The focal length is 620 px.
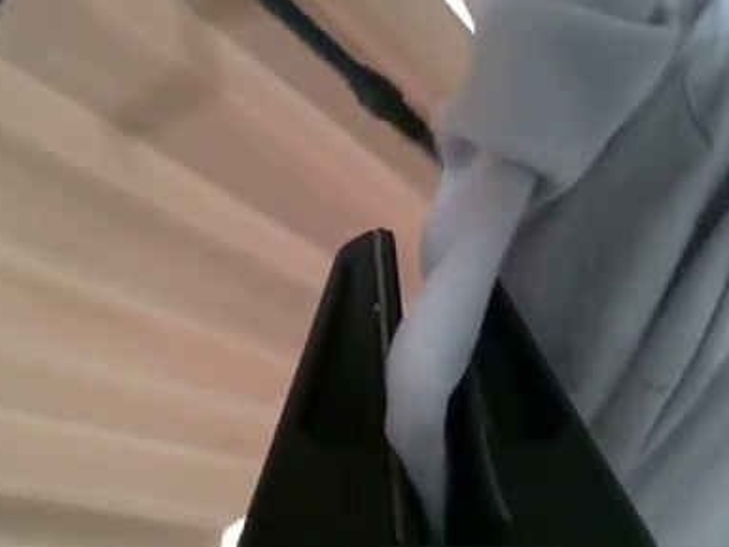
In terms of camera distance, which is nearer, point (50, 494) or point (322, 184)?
point (322, 184)

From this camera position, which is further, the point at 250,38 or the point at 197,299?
the point at 197,299

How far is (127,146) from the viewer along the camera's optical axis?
78.9 centimetres

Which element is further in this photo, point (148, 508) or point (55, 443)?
point (148, 508)

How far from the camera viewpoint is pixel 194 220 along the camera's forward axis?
91.5cm

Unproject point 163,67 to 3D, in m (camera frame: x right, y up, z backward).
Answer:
(-0.242, 0.249, -0.741)

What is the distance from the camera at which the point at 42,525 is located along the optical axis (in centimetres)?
131.1

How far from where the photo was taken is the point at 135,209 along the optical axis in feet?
2.846

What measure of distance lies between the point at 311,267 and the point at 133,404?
1.419 feet

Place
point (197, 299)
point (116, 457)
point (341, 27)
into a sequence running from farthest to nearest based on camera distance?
point (116, 457) > point (197, 299) > point (341, 27)

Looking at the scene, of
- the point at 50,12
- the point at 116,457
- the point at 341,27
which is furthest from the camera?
the point at 116,457

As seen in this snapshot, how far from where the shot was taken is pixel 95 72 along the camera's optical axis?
711 millimetres

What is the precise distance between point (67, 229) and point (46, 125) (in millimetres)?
160

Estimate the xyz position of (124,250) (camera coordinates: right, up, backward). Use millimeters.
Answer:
(-353, 34, -899)

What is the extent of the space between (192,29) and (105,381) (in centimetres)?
64.2

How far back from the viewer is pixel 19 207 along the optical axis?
78.9 cm

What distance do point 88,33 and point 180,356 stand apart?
1.947ft

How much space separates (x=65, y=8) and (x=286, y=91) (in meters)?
0.278

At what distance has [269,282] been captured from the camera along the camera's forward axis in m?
1.069

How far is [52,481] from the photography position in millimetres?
1232

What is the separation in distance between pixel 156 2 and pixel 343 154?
0.339m

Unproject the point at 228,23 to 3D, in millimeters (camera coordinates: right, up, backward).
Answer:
(-163, 298, -735)

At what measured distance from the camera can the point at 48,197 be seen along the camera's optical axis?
2.628 feet
